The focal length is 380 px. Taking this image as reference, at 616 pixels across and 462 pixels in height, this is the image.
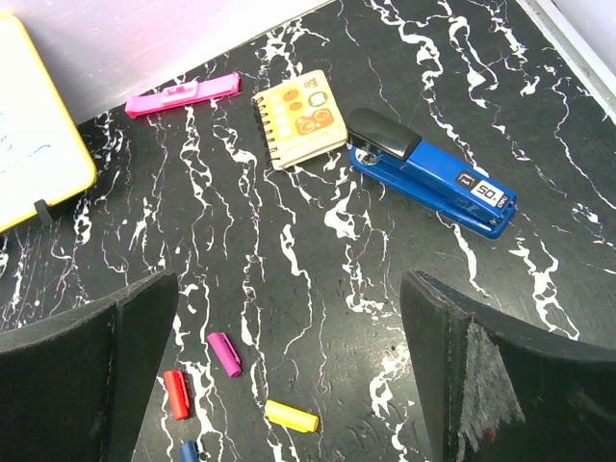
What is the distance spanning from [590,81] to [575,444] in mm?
371

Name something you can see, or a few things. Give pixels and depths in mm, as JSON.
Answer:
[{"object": "blue stapler", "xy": [433, 184], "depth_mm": 295}, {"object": "notebook", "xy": [300, 130], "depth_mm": 387}, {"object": "table", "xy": [290, 290], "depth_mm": 337}]

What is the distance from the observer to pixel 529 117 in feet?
1.070

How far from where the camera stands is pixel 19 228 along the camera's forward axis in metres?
0.488

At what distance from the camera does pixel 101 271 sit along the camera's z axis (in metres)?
0.415

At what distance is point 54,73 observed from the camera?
1.577ft

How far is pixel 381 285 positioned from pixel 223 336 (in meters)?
0.145

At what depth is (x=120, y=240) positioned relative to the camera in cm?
42.4

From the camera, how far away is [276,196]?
1.242ft

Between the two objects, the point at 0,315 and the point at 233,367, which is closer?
the point at 233,367

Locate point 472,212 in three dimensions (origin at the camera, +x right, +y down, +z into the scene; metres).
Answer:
(0.126, -0.017, 0.292)

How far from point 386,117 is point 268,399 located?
24.8cm

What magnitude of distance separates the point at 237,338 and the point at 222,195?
0.151 metres

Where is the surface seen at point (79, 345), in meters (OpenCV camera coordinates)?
(-0.050, 0.024, 0.082)

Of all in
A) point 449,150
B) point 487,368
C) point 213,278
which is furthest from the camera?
point 213,278

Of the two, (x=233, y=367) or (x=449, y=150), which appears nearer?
(x=233, y=367)

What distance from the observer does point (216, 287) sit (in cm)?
36.2

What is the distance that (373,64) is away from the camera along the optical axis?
40.3 cm
